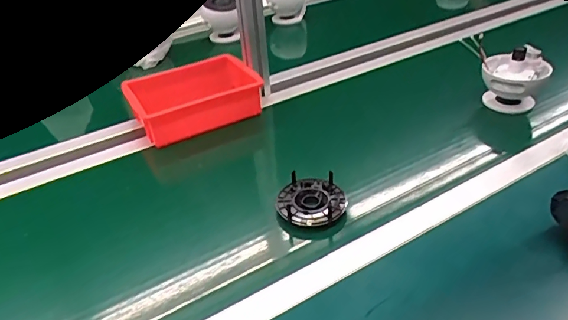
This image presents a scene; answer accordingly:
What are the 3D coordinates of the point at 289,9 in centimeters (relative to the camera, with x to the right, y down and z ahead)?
(1.5, -41.2, 121.4)

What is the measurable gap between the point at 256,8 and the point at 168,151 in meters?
0.329

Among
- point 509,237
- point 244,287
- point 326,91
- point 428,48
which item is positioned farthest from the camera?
point 326,91

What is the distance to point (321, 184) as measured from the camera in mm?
663

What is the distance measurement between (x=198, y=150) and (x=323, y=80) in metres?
0.468

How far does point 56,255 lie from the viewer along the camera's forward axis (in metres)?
1.032

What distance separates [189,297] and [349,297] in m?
0.194

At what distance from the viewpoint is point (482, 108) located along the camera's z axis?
841mm

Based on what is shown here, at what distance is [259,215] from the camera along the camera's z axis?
1091mm

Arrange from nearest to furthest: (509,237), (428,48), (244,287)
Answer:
(244,287)
(509,237)
(428,48)

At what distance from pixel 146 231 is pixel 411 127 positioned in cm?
65.8

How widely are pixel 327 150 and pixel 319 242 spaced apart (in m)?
0.690

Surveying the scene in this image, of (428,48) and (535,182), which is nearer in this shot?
(535,182)

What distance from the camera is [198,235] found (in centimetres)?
104.9

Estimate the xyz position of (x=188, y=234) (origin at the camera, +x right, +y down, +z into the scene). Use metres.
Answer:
(-0.224, 0.176, 1.040)

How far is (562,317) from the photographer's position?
0.522 metres

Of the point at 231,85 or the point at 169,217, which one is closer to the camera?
the point at 231,85

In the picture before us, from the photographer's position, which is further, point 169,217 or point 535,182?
point 169,217

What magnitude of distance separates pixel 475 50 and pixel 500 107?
5.08 inches

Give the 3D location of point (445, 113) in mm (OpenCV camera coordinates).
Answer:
(331, -95, 906)

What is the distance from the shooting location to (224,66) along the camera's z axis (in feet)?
2.987

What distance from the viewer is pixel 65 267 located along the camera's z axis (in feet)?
3.417

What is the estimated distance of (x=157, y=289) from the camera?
557 millimetres
